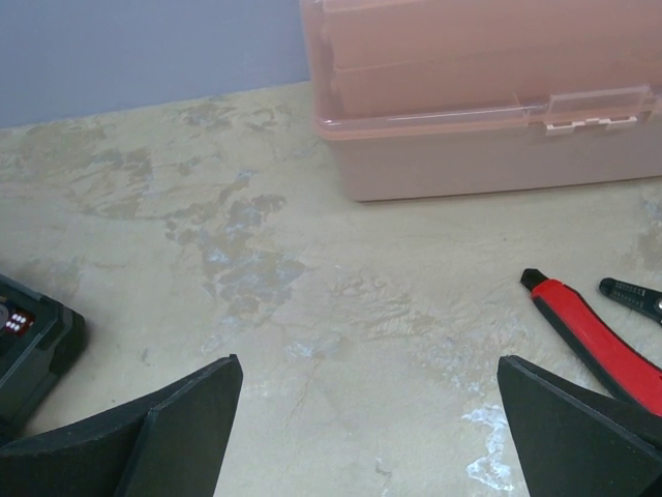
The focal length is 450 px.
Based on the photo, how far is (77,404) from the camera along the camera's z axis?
39.6cm

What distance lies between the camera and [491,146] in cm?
35.8

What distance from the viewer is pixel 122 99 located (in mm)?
586

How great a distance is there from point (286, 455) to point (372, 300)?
14.2 centimetres

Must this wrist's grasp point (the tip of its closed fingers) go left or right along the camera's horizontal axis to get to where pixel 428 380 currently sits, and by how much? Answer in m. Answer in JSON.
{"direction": "right", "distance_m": 0.065}

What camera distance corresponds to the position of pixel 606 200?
0.40 m

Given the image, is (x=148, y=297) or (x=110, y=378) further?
(x=148, y=297)

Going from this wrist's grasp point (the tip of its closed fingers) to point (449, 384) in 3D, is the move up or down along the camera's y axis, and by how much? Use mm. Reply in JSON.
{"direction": "down", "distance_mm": 69}

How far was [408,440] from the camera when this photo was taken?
33.0 centimetres

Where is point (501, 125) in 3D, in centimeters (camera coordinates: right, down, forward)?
(13.0, -9.3, 33.1)

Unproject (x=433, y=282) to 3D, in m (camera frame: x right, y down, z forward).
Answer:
(0.092, 0.030, 0.393)

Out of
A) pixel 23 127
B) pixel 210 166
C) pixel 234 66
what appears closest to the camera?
pixel 210 166

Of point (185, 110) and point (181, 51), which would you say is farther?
point (185, 110)

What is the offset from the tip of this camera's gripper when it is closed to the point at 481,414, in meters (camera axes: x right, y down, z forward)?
(0.102, 0.088, 0.184)

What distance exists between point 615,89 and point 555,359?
208 mm

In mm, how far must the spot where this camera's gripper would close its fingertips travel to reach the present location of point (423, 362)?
228

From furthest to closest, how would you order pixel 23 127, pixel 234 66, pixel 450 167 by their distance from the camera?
pixel 23 127 > pixel 234 66 > pixel 450 167

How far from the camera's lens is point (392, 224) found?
433 millimetres

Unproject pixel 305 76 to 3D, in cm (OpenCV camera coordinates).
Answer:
(-3.0, -21.2, 55.9)

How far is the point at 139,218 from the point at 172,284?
97 millimetres

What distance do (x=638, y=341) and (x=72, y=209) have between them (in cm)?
56.9

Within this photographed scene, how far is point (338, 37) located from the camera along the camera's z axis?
31.1cm

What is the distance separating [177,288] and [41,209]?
210mm

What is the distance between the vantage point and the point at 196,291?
433 mm

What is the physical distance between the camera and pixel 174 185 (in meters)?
0.51

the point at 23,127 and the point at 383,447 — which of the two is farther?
the point at 23,127
